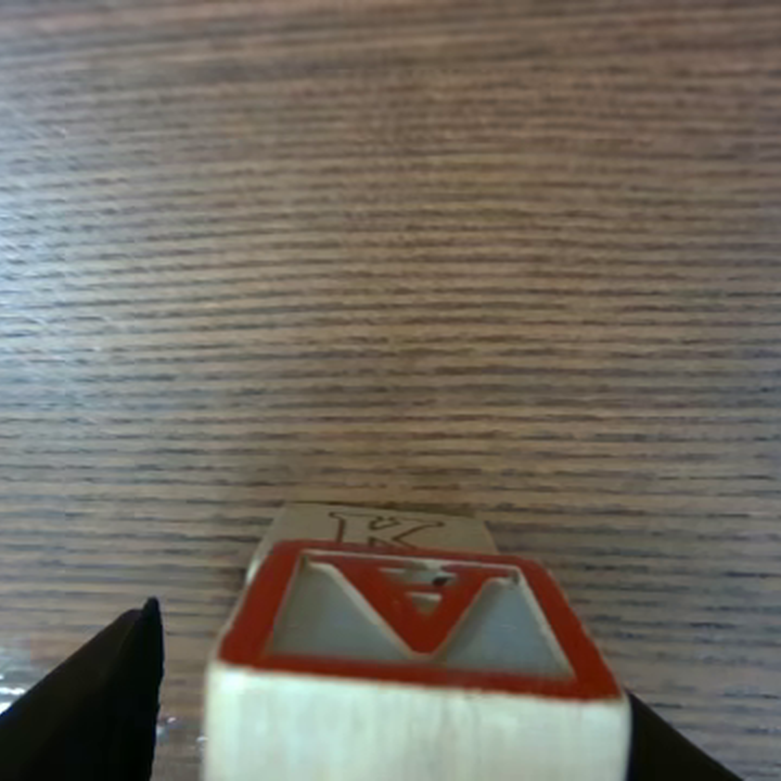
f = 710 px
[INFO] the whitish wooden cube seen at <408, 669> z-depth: 54 millimeters
